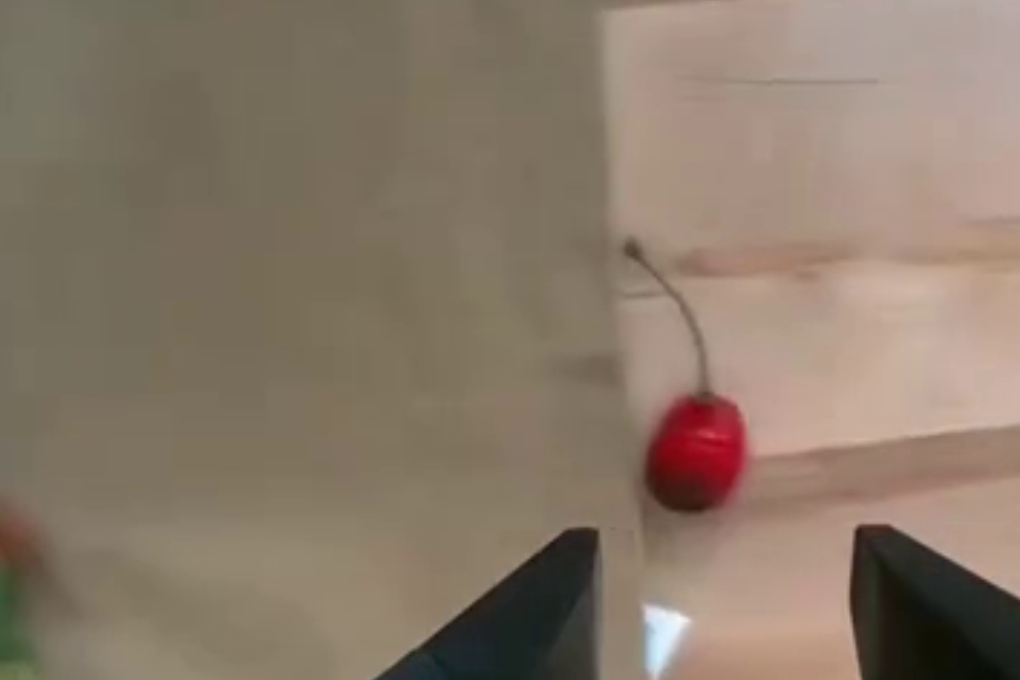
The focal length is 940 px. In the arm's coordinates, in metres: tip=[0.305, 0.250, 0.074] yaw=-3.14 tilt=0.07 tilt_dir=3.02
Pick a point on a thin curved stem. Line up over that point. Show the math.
Thin curved stem: at (629, 249)
Spot straight below the gripper: (680, 350)
Gap right in the image ≈ -0.010 m
Gap up in the image ≈ 0.020 m
Image right, in the arm's axes = (cos(yaw), sin(yaw)) = (cos(-3.14), sin(-3.14)) = (-1.000, -0.002)
Image up, in the arm's axes = (-sin(yaw), cos(yaw)) = (0.002, -1.000)
Move = gap right · image right + gap up · image up = -0.010 · (-1.000, -0.002) + 0.020 · (0.002, -1.000) = (0.010, -0.020) m
New position = tip + move = (0.305, 0.250) + (0.010, -0.020) = (0.315, 0.230) m
Distance to move = √(0.010² + (-0.020)²) = 0.022 m
Lined up already (within 0.02 m)? 0.022 ≥ 0.02, so no
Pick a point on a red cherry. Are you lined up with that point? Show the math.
Red cherry: at (695, 450)
Spot straight below the gripper: (680, 350)
Gap right in the image ≈ 0.002 m
Gap up in the image ≈ -0.015 m
Image right, in the arm's axes = (cos(yaw), sin(yaw)) = (cos(-3.14), sin(-3.14)) = (-1.000, -0.002)
Image up, in the arm's axes = (-sin(yaw), cos(yaw)) = (0.002, -1.000)
Move = gap right · image right + gap up · image up = 0.002 · (-1.000, -0.002) + (-0.015) · (0.002, -1.000) = (-0.002, 0.015) m
New position = tip + move = (0.305, 0.250) + (-0.002, 0.015) = (0.303, 0.265) m
Distance to move = √((-0.002)² + 0.015²) = 0.015 m
Lined up (within 0.02 m)? 0.015 < 0.02, so yes
